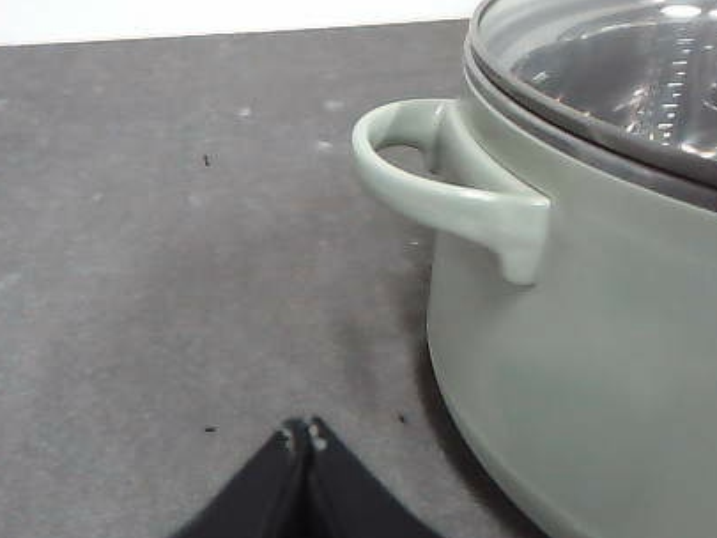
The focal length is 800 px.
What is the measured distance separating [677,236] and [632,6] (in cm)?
18.1

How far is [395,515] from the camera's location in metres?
0.096

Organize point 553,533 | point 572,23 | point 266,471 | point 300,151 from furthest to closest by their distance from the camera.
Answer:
point 300,151 → point 572,23 → point 553,533 → point 266,471

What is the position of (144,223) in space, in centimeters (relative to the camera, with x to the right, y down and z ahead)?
(-11.8, -2.5, 43.5)

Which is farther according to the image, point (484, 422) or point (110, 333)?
point (110, 333)

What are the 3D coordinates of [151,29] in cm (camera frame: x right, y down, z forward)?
(-19.0, -22.1, 73.3)

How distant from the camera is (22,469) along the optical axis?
0.281m

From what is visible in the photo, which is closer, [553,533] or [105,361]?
[553,533]

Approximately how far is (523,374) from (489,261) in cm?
3.2

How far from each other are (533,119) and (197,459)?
0.169 meters

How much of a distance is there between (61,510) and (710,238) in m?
0.216

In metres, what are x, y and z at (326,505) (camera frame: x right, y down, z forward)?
(-0.004, 0.029, 0.098)

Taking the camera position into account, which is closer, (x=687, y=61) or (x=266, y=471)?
(x=266, y=471)

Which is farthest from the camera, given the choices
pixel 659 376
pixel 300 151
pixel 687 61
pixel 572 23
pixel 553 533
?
pixel 300 151

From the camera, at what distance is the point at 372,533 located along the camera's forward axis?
0.299ft

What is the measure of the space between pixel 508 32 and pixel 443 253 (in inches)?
3.26

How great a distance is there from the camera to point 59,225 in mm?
433

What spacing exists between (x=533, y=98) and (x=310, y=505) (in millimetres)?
132

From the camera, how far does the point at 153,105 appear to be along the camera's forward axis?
590 millimetres

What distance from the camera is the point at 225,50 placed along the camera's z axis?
2.291 feet

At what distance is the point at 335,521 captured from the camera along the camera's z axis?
0.307 ft

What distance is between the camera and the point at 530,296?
209 millimetres

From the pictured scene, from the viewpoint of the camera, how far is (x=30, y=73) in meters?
0.653
